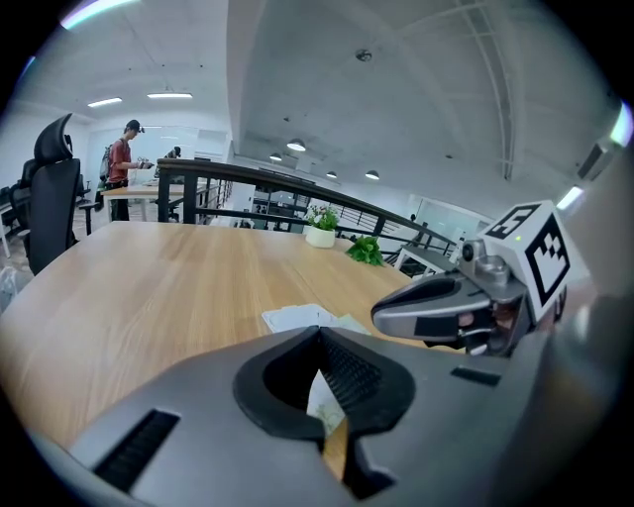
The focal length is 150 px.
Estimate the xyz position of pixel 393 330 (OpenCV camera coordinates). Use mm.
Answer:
(70, 69, 118)

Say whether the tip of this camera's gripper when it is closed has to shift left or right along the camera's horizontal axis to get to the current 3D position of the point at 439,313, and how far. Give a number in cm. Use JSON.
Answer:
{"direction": "right", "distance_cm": 8.6}

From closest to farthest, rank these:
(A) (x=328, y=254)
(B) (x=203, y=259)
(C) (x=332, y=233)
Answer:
(B) (x=203, y=259)
(A) (x=328, y=254)
(C) (x=332, y=233)

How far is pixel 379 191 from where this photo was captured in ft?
19.038

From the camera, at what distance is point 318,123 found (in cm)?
345.1

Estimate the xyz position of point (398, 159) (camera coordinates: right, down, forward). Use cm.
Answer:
(280.0, -320.0, 422.4)

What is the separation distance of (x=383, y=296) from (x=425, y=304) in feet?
1.006

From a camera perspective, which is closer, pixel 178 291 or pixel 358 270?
pixel 178 291

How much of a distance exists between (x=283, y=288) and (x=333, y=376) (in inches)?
9.74

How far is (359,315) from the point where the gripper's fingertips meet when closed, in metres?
0.216

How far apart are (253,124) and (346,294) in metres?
5.544

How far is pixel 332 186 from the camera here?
6.400 m

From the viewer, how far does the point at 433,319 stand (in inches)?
3.68

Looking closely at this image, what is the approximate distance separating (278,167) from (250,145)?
1.507 metres

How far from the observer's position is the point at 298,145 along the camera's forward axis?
3.346m

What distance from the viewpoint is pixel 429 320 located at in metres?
0.096

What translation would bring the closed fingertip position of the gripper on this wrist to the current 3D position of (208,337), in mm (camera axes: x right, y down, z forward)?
(-157, 62, 55)

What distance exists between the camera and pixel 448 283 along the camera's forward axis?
126 millimetres

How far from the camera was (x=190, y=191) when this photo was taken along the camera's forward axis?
0.575 m

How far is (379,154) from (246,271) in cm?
569.4

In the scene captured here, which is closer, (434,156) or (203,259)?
(203,259)

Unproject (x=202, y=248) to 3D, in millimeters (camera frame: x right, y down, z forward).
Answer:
(-323, -16, 366)

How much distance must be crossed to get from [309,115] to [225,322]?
485.1 cm

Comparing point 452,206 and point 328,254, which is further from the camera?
point 452,206

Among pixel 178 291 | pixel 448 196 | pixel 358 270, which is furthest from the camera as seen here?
pixel 448 196

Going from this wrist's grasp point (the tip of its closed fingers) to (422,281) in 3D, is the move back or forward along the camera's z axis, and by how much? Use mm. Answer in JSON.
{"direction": "forward", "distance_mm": 39}

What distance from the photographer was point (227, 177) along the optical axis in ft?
2.007
